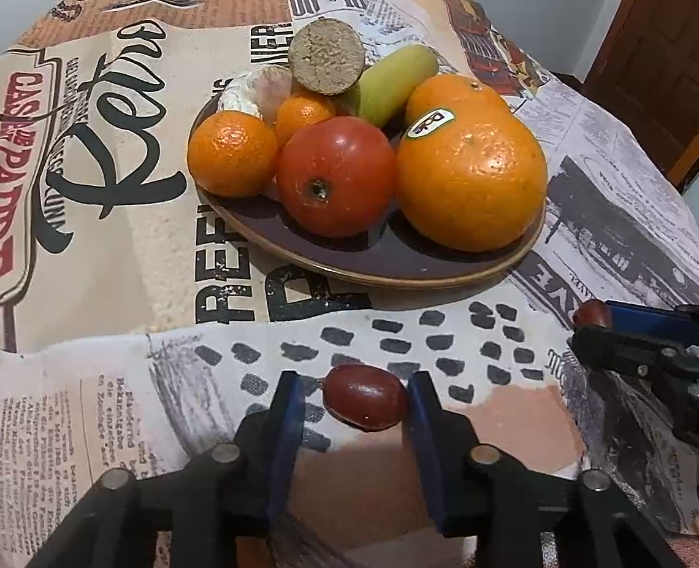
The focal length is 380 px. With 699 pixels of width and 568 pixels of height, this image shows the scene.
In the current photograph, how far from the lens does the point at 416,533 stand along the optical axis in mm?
99

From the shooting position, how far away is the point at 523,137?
0.136 meters

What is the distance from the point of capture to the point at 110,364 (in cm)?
12.0

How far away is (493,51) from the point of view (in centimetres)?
33.5

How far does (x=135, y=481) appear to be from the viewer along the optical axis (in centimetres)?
6.8

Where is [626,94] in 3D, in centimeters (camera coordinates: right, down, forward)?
(145.7, -100.9, 140.5)

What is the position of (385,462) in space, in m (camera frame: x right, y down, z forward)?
(0.012, 0.059, 0.114)

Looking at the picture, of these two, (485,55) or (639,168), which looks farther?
(485,55)

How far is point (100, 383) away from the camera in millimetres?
115

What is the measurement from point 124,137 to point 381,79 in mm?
160

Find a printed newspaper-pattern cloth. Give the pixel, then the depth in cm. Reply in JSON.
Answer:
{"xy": [81, 234], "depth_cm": 14.8}

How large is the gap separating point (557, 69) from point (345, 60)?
2.218 m

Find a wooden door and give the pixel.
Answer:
(695, 14)

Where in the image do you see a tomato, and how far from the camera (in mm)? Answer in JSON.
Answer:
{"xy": [335, 177], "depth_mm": 128}

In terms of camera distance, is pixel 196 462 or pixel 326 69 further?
pixel 326 69

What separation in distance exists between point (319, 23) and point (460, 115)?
0.072 metres

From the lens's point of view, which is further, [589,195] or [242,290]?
[589,195]

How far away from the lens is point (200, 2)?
31.7 cm

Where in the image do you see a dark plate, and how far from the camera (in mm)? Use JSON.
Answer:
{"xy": [417, 265], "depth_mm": 151}

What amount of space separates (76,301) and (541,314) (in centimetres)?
20.8

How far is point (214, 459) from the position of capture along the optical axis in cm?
7.6
